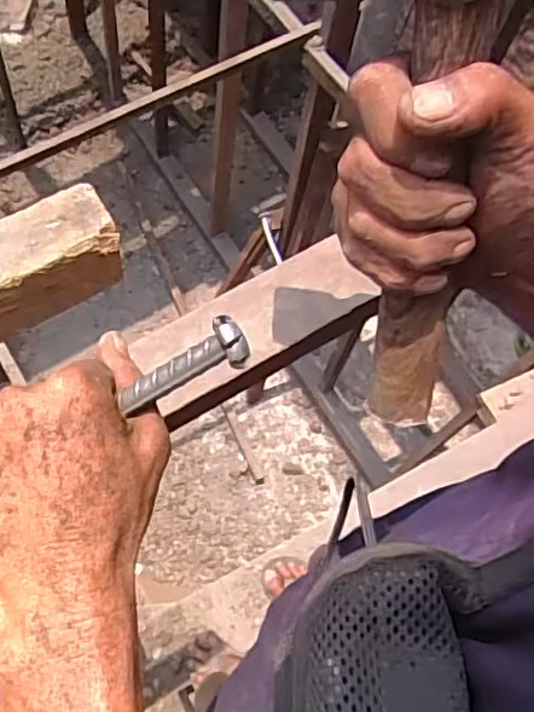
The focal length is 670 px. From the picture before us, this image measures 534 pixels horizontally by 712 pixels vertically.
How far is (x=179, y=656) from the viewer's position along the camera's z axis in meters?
1.334

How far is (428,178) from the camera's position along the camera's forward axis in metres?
0.279

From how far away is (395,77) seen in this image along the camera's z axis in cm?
26.5

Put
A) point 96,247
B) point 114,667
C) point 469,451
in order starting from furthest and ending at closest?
point 469,451 → point 96,247 → point 114,667

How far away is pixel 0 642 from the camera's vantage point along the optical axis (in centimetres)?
24.0

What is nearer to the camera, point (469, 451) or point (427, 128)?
point (427, 128)

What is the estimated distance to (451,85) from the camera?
25.6 cm

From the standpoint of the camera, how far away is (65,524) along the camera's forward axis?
25.2 centimetres

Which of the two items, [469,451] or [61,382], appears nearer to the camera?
[61,382]

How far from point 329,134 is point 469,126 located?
2.388 meters

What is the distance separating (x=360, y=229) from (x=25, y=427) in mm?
162

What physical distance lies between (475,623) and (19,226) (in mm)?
335

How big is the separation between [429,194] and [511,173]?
0.102ft

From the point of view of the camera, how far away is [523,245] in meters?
0.319

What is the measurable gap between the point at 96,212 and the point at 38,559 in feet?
0.826

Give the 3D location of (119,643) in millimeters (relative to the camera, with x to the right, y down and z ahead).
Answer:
(-56, 108, 246)

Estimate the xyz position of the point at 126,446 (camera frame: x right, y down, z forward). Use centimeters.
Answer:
(-5.9, 3.8, 27.2)

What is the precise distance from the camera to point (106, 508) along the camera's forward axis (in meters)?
0.262

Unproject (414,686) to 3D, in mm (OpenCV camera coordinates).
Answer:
(51, 118, 249)

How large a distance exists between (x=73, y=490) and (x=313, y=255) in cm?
23.9

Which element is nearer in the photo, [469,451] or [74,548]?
[74,548]

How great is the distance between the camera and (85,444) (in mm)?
258

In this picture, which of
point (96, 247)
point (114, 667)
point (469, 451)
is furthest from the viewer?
point (469, 451)
